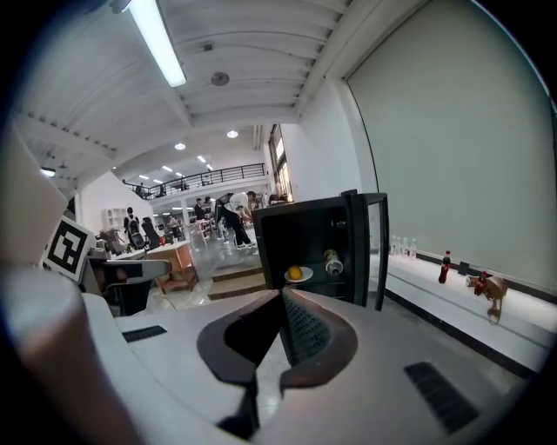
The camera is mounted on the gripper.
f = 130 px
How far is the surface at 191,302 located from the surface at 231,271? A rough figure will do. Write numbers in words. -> Three feet
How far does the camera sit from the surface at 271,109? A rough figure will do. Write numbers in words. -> Seven feet
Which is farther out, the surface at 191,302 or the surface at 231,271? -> The surface at 231,271
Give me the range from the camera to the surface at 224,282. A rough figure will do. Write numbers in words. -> Seven feet
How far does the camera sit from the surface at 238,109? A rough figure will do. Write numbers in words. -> Six feet
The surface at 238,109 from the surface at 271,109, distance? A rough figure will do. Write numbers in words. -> Two feet
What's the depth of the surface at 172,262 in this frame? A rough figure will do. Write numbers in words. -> Six feet
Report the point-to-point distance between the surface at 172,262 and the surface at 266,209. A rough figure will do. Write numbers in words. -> Seven feet
